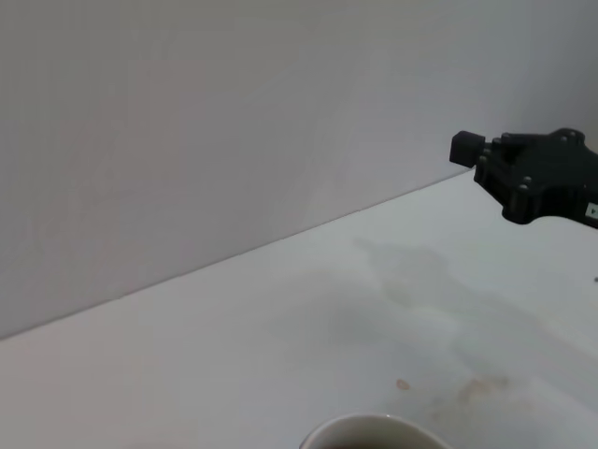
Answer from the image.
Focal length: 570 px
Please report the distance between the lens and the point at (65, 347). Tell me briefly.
The z-distance from the camera to the point at (65, 347) is 50.7cm.
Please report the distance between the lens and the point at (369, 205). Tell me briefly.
The z-distance from the camera to the point at (369, 205) is 71.8cm.
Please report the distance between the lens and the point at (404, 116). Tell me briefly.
The z-distance from the camera to the point at (404, 116) is 65.5cm.
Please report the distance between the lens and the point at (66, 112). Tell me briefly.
The z-distance from the camera to the point at (66, 112) is 43.1cm.
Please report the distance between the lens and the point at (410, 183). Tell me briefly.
The z-distance from the camera to the point at (410, 183) is 74.4cm.
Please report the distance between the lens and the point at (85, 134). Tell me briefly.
The z-distance from the camera to the point at (85, 134) is 44.8cm.
